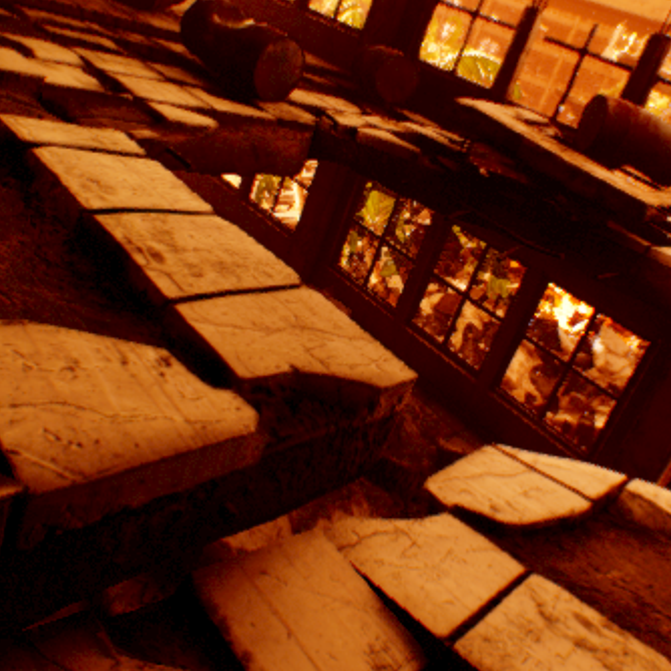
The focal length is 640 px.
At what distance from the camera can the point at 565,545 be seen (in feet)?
8.47

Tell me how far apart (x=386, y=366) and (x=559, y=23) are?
64.4 metres

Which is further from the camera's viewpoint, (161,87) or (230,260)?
(161,87)

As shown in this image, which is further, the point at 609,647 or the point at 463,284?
the point at 463,284

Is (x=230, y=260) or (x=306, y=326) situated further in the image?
(x=230, y=260)

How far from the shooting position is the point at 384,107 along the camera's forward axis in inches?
279

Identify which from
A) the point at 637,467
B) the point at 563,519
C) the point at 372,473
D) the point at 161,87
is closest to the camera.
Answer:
the point at 563,519

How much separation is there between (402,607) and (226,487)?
0.80m

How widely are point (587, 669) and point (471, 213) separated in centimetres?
357

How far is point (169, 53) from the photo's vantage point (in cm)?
556

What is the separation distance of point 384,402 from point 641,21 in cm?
4743

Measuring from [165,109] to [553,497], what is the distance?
3.00 meters

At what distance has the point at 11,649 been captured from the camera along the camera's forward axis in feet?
4.86

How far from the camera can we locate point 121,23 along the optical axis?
18.5 feet

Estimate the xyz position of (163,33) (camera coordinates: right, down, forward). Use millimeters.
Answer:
(-1634, -2905, 5923)

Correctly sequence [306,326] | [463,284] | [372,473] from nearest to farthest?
1. [306,326]
2. [372,473]
3. [463,284]

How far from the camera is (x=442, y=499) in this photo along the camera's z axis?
2612 mm

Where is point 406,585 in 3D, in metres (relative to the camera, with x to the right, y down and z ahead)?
(0.23, 0.76, 2.13)

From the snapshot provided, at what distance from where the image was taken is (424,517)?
8.11 feet

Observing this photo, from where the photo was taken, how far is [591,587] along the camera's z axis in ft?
7.88

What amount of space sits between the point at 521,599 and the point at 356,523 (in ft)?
1.92

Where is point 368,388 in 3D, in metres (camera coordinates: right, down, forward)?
(0.10, 0.13, 1.82)

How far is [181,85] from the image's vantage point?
453 cm
